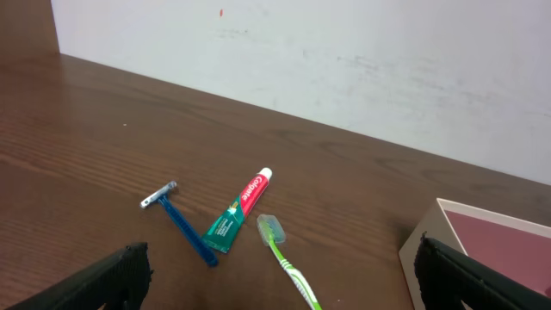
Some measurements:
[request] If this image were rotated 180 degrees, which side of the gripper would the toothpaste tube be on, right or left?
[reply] right
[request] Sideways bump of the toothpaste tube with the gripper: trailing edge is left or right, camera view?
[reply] right
